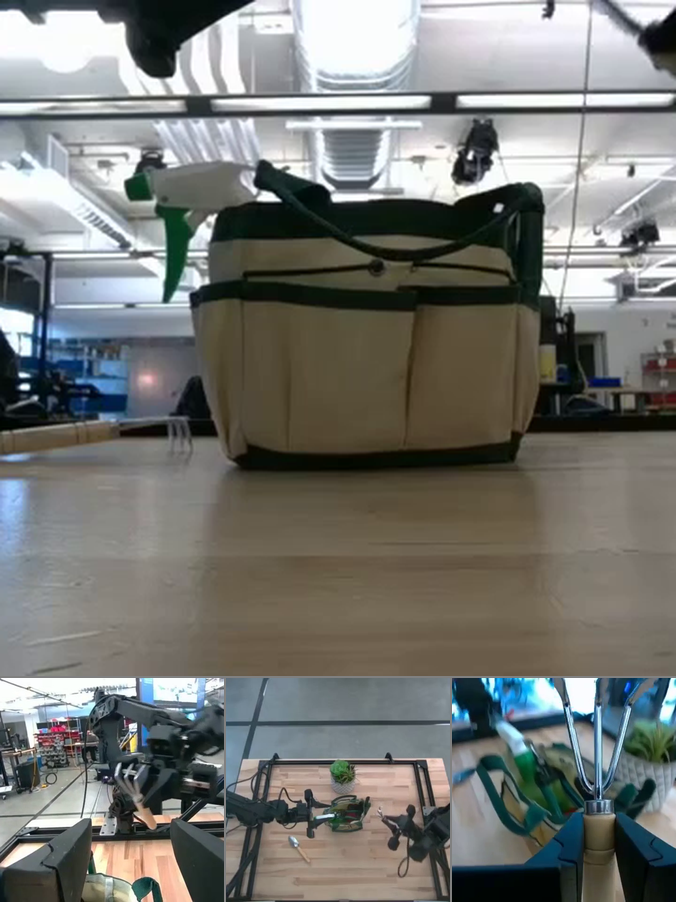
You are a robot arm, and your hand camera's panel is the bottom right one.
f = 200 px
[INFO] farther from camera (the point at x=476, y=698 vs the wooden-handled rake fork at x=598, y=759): point at x=476, y=698
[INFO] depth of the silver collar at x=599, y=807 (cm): 9.4
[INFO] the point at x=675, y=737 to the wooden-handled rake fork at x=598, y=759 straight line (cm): 29.7
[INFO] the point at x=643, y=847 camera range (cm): 6.6
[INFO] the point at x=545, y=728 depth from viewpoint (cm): 71.5
